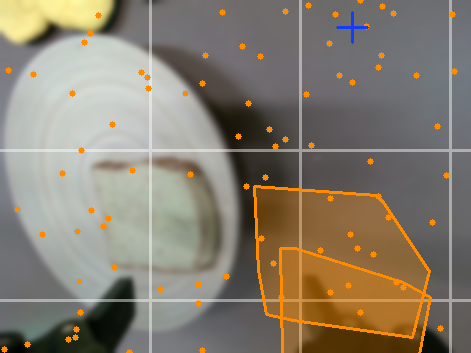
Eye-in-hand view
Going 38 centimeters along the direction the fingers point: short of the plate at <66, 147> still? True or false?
false

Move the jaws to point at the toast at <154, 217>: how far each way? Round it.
Lining the jaws up with the toast at <154, 217> requires a translation of 7 centimeters to the left and 1 centimeter up.

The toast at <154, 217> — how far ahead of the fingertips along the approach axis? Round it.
The forward distance from the fingertips along the gripper's axis to the toast at <154, 217> is 11 centimeters.

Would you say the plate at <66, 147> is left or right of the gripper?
The plate at <66, 147> lies to the gripper's left.

